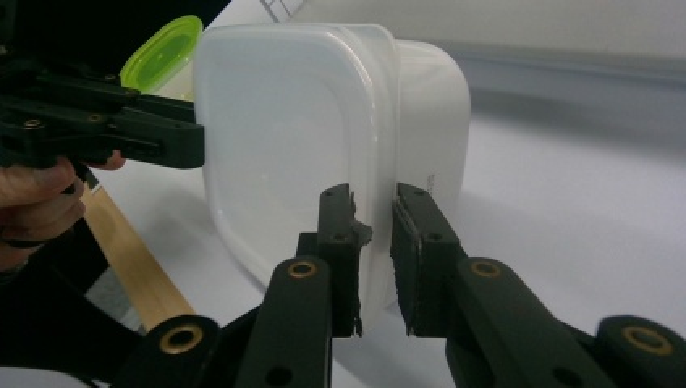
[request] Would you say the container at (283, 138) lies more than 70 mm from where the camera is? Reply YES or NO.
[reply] YES
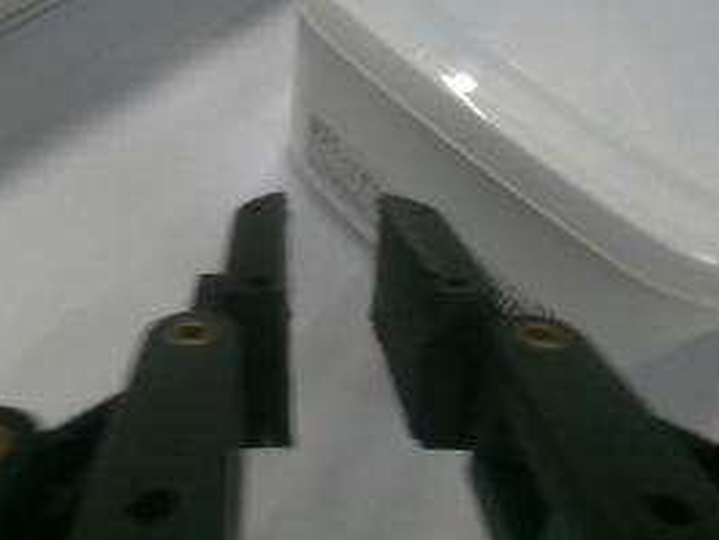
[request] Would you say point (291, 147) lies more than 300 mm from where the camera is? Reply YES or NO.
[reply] NO
